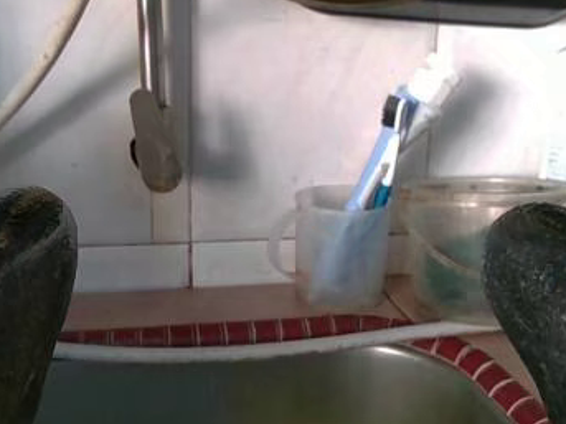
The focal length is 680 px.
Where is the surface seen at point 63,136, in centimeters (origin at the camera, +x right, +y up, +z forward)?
(-15.7, 5.4, 46.2)

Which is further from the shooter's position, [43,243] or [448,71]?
[448,71]

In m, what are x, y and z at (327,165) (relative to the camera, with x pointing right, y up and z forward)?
(0.033, 0.036, 0.517)

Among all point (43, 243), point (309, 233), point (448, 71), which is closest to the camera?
point (43, 243)

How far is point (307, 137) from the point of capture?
0.51 meters

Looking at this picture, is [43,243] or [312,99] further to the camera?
[312,99]

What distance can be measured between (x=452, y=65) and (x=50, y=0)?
30.2 cm

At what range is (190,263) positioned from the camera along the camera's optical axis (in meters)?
0.52

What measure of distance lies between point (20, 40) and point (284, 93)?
0.627 feet

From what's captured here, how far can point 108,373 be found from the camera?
0.43 m

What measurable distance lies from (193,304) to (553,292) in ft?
1.38

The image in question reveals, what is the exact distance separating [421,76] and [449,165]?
125 millimetres

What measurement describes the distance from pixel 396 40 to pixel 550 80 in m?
0.12

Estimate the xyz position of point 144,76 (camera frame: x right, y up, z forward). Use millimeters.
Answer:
(-94, 92, 439)

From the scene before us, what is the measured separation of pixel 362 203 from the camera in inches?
18.18

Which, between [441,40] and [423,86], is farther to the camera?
[441,40]

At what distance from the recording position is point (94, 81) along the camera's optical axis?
45.6 centimetres

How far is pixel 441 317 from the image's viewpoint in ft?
1.51

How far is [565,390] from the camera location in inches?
3.38

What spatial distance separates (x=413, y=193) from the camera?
1.520ft

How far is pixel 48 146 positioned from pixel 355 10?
0.24 meters

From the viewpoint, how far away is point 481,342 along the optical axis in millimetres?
455

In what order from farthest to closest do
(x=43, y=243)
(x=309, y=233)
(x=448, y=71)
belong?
(x=309, y=233), (x=448, y=71), (x=43, y=243)
